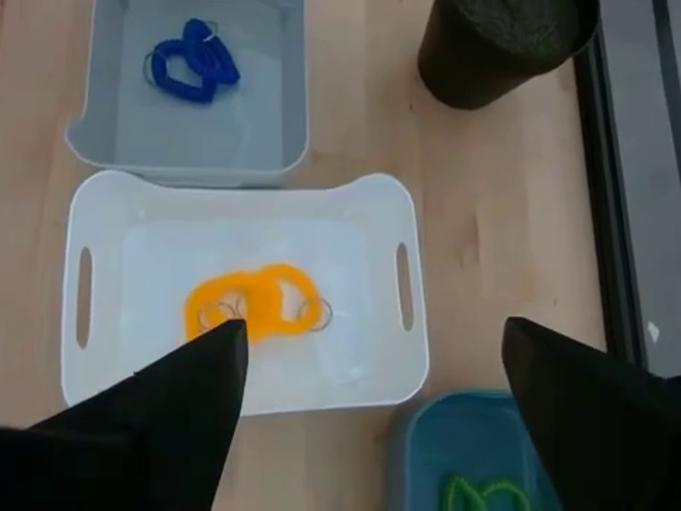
Prompt: Please give distance of point column 12, row 354 from point column 263, row 246. (Unit: m) Round it.
Response: A straight line from point column 12, row 354 to point column 263, row 246 would be 0.18 m long.

Prompt: Is point column 474, row 124 less than 0.2 m out from the lens?
Response: No.

Prompt: What's the distance from my viewpoint to point column 563, row 111, in m? Round it.
Response: From the viewpoint of this photo, point column 563, row 111 is 0.43 m away.

